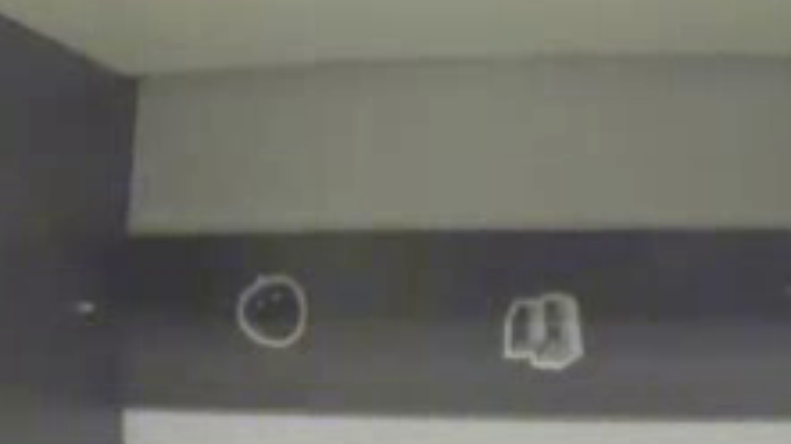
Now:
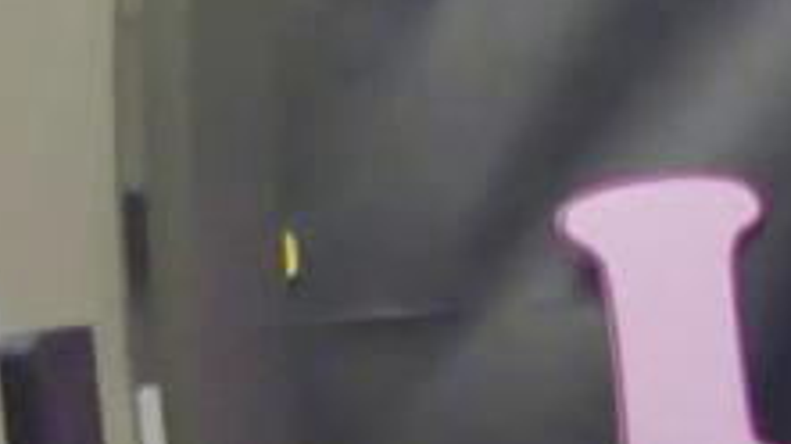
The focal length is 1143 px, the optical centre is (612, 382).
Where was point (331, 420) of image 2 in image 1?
out of view
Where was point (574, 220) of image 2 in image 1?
out of view
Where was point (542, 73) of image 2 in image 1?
out of view
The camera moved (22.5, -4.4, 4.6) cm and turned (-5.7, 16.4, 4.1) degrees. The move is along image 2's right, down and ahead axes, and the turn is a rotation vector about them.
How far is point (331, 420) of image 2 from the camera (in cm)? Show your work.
Match in image 1: out of view, so can't triangulate
Estimated depth ≈ 93.9 cm
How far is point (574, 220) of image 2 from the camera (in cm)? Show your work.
Match in image 1: out of view, so can't triangulate
Estimated depth ≈ 94.1 cm
